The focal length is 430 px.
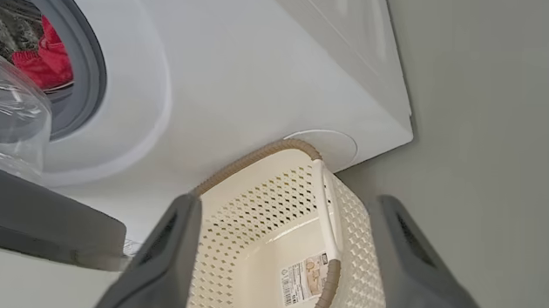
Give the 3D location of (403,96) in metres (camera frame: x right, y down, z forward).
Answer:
(0.161, -0.072, 0.533)

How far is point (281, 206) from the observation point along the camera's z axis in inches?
23.55

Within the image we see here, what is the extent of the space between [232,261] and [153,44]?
0.366m

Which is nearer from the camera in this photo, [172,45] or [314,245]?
[172,45]

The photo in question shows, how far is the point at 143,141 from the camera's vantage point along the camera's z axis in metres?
0.541

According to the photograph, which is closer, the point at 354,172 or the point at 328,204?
the point at 328,204

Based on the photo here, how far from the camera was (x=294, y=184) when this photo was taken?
562 millimetres

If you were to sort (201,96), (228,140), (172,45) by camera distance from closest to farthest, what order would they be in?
(172,45) → (201,96) → (228,140)

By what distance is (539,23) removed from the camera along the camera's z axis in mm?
492

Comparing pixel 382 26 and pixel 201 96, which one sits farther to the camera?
pixel 382 26

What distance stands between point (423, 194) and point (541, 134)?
0.455 ft

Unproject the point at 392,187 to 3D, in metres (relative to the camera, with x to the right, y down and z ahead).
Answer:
(0.147, 0.042, 0.534)

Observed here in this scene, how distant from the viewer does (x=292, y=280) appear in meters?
0.576

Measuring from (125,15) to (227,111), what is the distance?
0.481 feet

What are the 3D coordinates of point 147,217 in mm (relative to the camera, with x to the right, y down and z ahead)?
(-205, 103, 694)

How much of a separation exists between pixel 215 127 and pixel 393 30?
0.334 metres

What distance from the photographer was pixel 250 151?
54.1 cm

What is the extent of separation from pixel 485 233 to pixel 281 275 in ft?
0.892

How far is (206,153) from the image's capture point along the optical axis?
54.3 centimetres

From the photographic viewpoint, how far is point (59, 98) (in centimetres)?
54.8

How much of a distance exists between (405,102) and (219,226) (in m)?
0.309

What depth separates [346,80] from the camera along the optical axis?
1.418ft

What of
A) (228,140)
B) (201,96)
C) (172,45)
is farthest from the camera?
(228,140)
